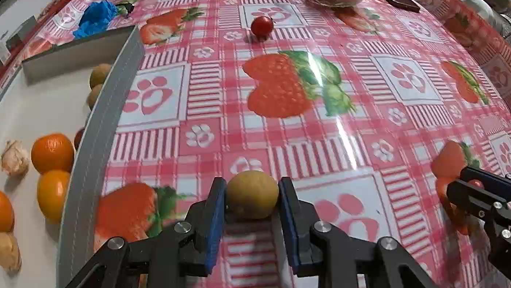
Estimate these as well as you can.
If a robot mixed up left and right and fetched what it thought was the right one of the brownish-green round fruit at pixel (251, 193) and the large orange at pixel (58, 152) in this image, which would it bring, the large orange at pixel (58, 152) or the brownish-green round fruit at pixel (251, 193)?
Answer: the large orange
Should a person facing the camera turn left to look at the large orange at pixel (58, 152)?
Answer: no
